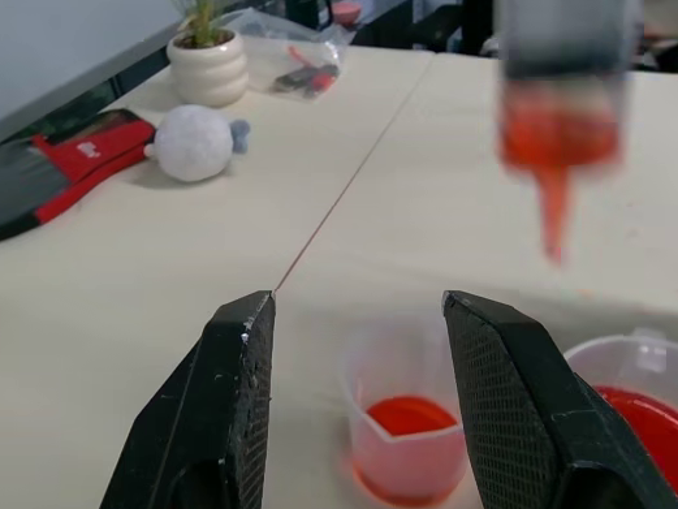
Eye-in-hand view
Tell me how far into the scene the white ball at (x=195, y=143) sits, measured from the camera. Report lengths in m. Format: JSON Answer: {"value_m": 0.50}
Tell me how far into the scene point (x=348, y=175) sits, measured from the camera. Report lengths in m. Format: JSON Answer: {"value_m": 0.53}
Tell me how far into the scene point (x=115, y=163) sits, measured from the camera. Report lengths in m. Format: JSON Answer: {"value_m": 0.55}
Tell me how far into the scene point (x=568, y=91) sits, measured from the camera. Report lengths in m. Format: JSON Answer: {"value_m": 0.15}
